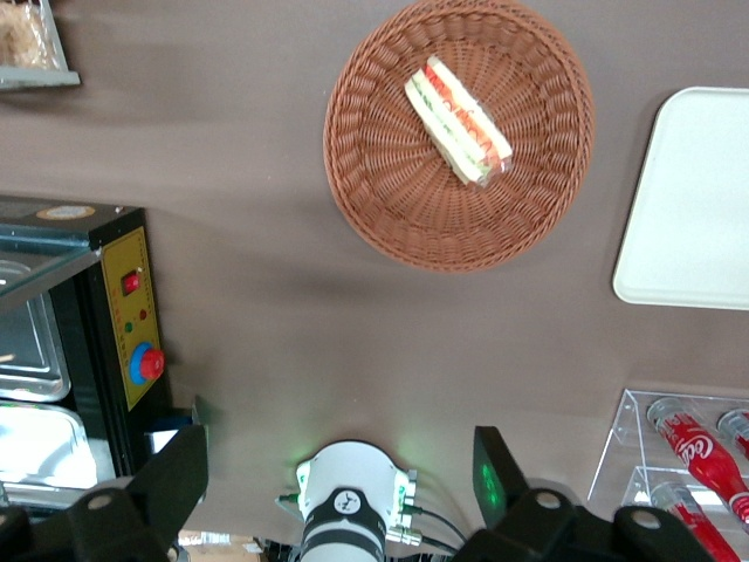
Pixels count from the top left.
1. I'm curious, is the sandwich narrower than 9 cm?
Yes
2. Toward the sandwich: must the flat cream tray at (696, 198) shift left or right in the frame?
Left
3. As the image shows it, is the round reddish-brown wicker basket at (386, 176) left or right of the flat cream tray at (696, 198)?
Left
